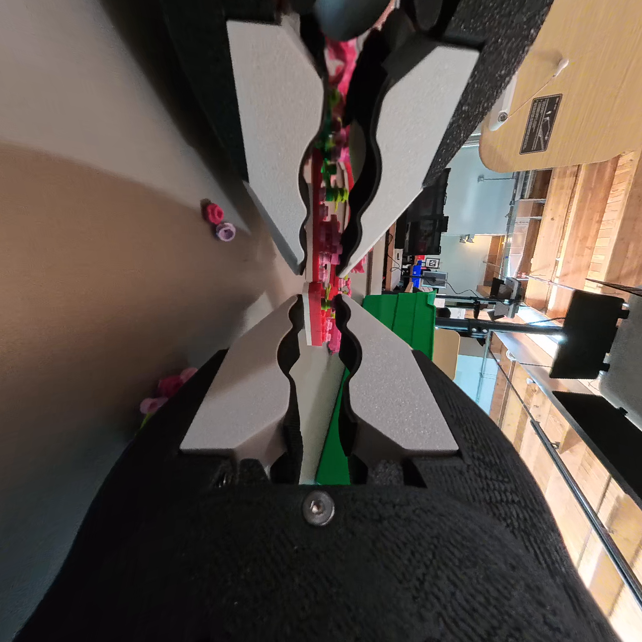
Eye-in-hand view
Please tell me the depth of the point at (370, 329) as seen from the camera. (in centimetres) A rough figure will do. about 11 cm
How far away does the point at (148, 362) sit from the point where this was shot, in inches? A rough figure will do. about 3 in
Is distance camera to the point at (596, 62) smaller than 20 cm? no
